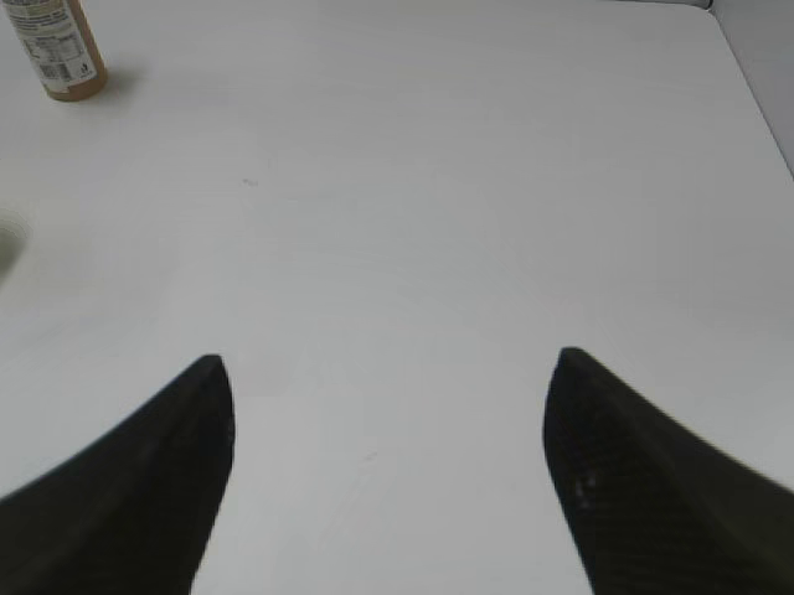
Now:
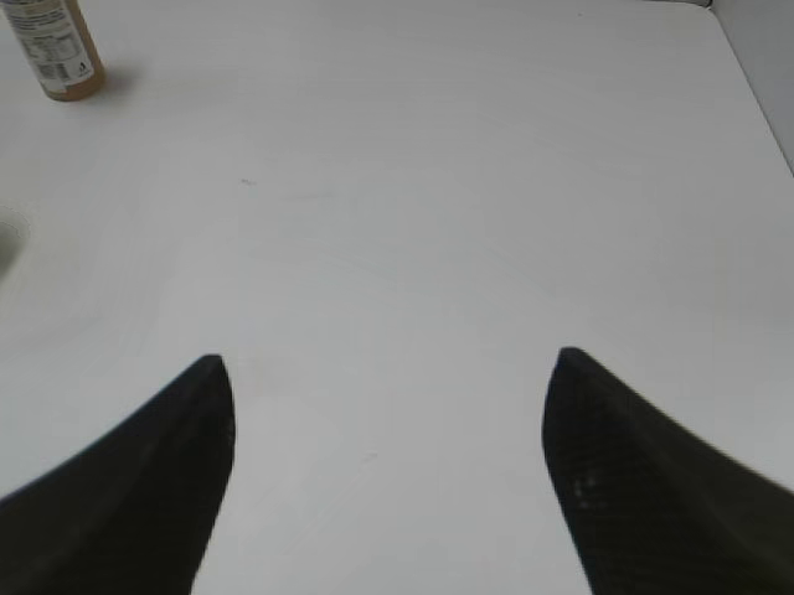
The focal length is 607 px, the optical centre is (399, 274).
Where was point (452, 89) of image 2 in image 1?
[452, 90]
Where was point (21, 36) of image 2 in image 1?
[24, 37]
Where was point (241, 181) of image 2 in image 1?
[242, 182]
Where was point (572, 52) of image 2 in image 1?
[572, 54]
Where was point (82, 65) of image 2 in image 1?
[84, 65]
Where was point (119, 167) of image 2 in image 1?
[121, 168]
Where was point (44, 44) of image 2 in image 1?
[46, 44]
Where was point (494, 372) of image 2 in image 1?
[494, 372]
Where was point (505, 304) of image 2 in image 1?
[505, 304]
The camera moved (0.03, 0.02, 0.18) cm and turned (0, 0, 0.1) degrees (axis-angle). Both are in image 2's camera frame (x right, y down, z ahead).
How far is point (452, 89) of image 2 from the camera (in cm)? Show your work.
Same point in image 1: (452, 90)
Lens distortion: small
With the camera's turn undone = (452, 90) rotated by (0, 0, -0.1) degrees = (452, 90)
Shift in y = 90 - 89 = 1 px, too small to triangulate
Depth by eye ≈ 51.5 cm
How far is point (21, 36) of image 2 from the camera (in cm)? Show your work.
Same point in image 1: (24, 37)
Lens distortion: small
With the camera's turn undone = (24, 37) rotated by (0, 0, -0.1) degrees = (24, 38)
Shift in x = 24 - 21 = 3 px, too small to triangulate
Depth by eye ≈ 45.1 cm
